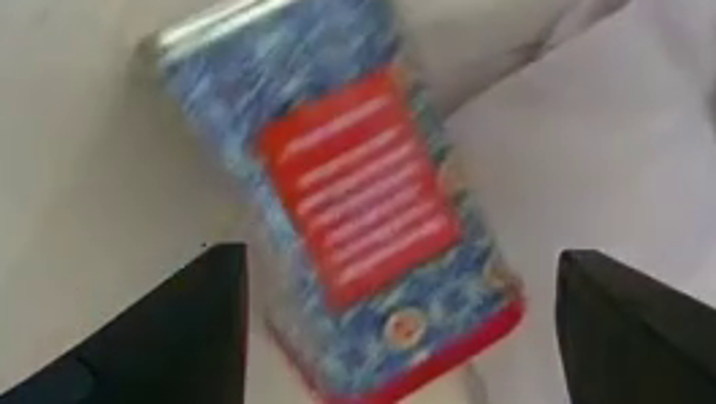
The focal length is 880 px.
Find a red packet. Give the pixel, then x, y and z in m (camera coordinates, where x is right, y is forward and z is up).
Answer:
(348,193), at (-0.002, 0.160, 0.002)

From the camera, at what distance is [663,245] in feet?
0.790

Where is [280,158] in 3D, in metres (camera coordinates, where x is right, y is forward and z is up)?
(-0.014, 0.155, 0.008)

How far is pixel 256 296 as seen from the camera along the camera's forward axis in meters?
0.227

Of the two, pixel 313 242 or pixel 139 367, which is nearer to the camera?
pixel 139 367

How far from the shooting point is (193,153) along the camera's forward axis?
0.713 ft

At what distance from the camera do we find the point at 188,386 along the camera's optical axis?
7.6 centimetres

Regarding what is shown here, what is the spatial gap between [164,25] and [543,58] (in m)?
0.094

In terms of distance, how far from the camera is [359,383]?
0.168 meters

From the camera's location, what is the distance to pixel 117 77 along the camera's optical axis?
0.208 m

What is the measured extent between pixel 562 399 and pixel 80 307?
0.403ft

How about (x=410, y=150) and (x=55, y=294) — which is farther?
(x=55, y=294)

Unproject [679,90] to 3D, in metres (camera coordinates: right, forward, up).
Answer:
(0.083, 0.231, 0.029)

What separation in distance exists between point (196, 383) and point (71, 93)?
145 mm

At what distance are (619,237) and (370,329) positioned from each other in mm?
97

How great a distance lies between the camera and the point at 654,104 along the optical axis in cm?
22.9

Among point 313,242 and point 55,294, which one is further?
point 55,294

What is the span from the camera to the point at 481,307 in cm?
17.4
